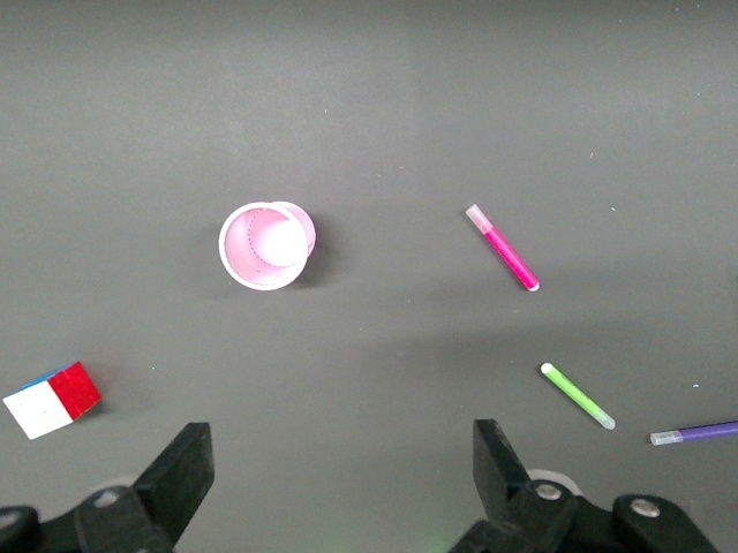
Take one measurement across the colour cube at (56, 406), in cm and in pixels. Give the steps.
True size ≈ 6.3 cm
Edges: (39, 378), (67, 423)
Size in the image = √((67 - 39)² + (423 - 378)²) = 53 px
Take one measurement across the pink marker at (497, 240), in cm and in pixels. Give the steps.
True size ≈ 13.3 cm
Edges: (470, 206), (536, 289)
Size in the image = √((536 - 470)² + (289 - 206)²) = 106 px
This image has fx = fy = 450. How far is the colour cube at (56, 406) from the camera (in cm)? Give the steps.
Depth = focal length × true size / size in the image = 450 × 6.3 / 53 = 53.5 cm
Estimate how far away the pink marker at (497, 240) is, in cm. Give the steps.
Depth = focal length × true size / size in the image = 450 × 13.3 / 106 = 56.5 cm
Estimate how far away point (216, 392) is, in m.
0.593
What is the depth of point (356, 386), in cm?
59.2
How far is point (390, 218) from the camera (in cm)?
54.3
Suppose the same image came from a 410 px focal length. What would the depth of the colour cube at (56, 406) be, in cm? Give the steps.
Depth = focal length × true size / size in the image = 410 × 6.3 / 53 = 48.7 cm
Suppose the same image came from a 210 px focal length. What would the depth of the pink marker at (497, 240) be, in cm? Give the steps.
Depth = focal length × true size / size in the image = 210 × 13.3 / 106 = 26.3 cm
